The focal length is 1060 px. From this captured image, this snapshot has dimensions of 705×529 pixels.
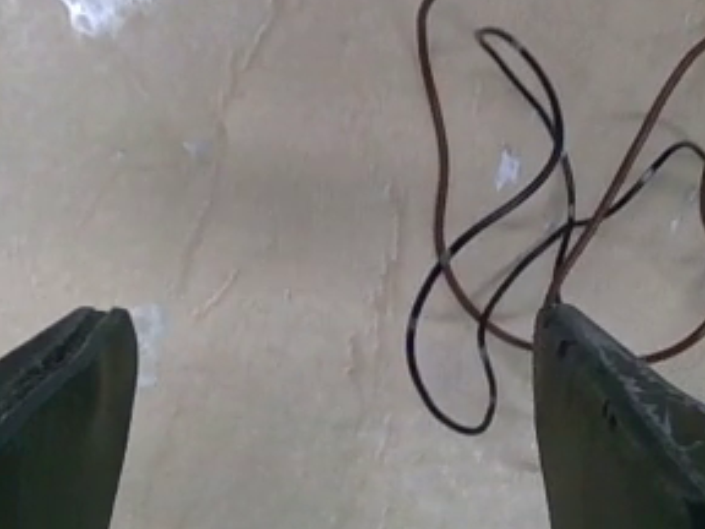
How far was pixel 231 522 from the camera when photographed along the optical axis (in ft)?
0.752

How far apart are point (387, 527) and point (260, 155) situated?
85mm

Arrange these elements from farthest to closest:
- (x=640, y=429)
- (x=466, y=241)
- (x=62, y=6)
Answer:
(x=466, y=241) → (x=62, y=6) → (x=640, y=429)

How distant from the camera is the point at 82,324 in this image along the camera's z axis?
133mm

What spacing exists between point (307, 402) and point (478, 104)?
0.072 m

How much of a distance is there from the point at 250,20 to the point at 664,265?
103 millimetres

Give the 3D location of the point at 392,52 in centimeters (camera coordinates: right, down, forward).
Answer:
(0.8, -4.3, 21.1)

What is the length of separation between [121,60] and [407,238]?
0.068m

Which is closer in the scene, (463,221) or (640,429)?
(640,429)

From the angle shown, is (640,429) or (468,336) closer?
(640,429)

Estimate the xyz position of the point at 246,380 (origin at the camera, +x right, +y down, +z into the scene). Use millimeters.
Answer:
(-22, 23, 223)

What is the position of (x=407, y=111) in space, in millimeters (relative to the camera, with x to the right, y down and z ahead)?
(11, -32, 214)

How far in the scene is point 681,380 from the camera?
0.774ft

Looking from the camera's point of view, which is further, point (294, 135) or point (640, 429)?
point (294, 135)

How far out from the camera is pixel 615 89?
219mm

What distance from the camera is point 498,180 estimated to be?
220 mm

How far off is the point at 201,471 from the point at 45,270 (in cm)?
5.3

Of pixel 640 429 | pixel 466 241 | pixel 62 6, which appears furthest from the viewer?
pixel 466 241

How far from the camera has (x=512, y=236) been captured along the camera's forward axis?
223 mm

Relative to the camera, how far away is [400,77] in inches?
8.37

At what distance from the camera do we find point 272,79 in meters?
0.209

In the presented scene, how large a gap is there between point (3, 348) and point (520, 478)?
0.369 feet

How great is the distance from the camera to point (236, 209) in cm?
21.4
